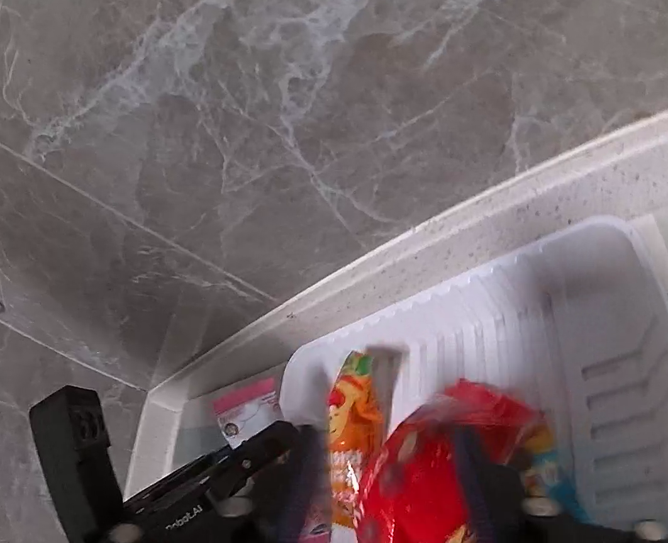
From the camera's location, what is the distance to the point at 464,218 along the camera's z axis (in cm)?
19.6

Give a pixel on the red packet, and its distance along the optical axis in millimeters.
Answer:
(423, 486), 146 millimeters

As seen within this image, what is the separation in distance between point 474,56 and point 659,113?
0.093 metres

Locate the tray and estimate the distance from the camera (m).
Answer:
(604, 293), 0.160 m

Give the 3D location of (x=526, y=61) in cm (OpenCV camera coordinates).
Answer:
(7.5, -9.2, 13.0)

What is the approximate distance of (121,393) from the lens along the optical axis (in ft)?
1.919

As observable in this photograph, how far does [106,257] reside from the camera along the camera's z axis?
0.293 metres

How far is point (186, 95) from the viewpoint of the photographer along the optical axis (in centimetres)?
16.9

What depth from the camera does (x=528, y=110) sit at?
0.484 ft

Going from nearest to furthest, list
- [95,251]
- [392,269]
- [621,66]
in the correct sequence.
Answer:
1. [621,66]
2. [392,269]
3. [95,251]

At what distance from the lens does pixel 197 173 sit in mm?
212

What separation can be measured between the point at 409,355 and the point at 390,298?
0.040m

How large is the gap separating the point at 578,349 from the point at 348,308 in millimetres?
158

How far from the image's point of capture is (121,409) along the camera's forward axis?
1.883 ft

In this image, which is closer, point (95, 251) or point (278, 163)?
point (278, 163)

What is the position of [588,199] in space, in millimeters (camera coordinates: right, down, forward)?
(122, -40, 158)

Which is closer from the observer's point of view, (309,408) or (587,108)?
(587,108)

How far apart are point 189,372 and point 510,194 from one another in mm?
426

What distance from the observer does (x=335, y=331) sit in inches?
11.17

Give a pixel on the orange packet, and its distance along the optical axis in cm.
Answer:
(353, 423), 21.6 cm
